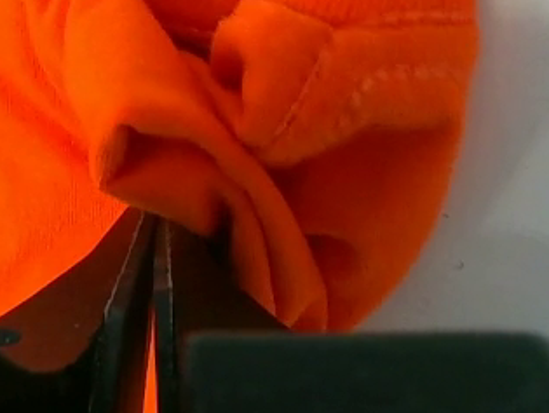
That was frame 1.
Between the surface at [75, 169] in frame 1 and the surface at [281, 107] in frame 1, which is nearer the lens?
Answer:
the surface at [281, 107] in frame 1
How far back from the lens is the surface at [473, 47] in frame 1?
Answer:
roughly 10.0 centimeters
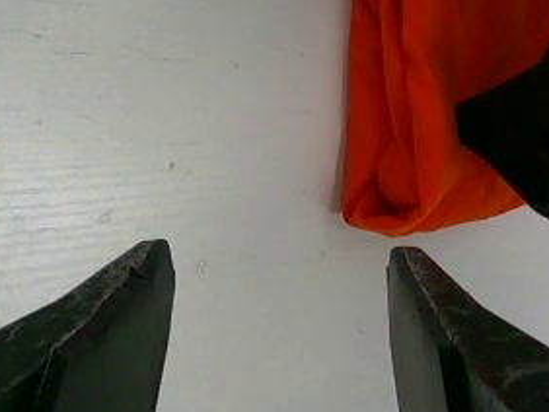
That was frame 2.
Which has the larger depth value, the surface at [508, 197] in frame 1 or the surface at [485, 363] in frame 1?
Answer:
the surface at [508, 197] in frame 1
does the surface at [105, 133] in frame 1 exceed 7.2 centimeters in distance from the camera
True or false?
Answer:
true
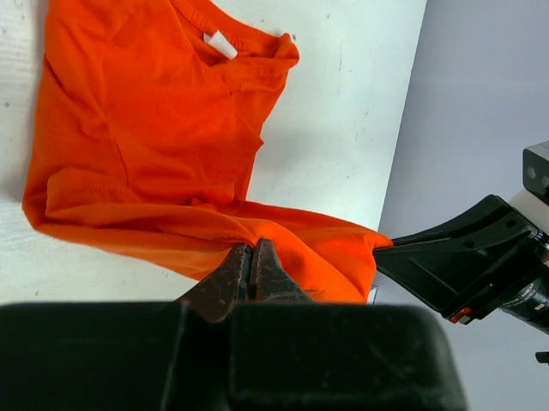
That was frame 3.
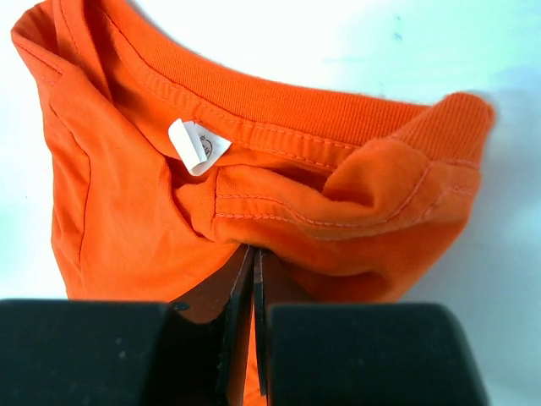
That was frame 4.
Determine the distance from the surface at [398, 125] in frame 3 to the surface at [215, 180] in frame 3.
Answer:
roughly 50.7 centimeters
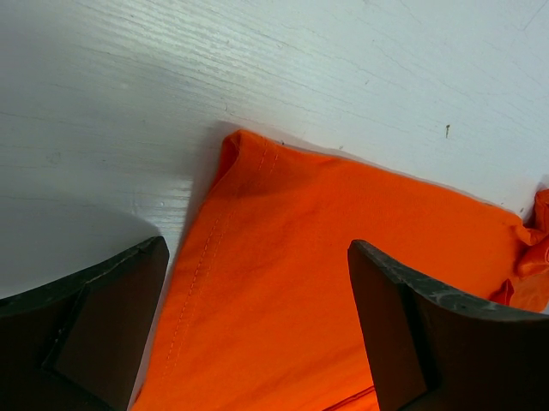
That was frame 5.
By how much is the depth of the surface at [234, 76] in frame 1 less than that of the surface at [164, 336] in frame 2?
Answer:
3.0 centimeters
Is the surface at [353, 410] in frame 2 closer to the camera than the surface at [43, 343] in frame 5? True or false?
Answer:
false
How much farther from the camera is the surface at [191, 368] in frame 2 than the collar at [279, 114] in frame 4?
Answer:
19.9 centimeters
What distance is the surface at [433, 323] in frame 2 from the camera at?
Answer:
roughly 10.1 centimeters
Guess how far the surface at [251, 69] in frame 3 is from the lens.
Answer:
roughly 33.3 centimeters
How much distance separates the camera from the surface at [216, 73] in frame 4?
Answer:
roughly 13.4 centimeters
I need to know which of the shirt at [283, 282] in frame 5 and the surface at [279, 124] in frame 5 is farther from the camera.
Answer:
the shirt at [283, 282] in frame 5
